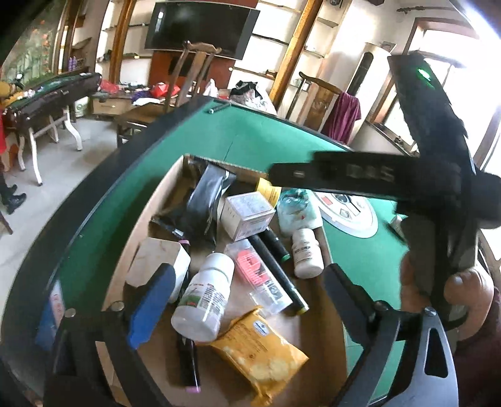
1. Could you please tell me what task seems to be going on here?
Picking or sorting small items
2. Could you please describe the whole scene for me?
An open cardboard box filled with bottles, small boxes, a shiny packet and other small items sits on a green-topped table with a dark rim. Black gripper parts and a hand are visible close to the camera. Behind the table are wooden chairs, a wall-mounted screen and bright windows.
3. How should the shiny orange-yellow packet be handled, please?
Please grip it gently by its crimped edge so that whatever is inside isn't crushed.
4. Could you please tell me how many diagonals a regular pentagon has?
A regular pentagon has five diagonals.
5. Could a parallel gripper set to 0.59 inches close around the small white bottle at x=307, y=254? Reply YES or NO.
NO
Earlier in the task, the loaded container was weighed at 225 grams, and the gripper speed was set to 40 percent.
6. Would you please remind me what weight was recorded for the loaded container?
225 grams
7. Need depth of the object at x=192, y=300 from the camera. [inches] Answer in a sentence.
It's about 4.6 inches away.
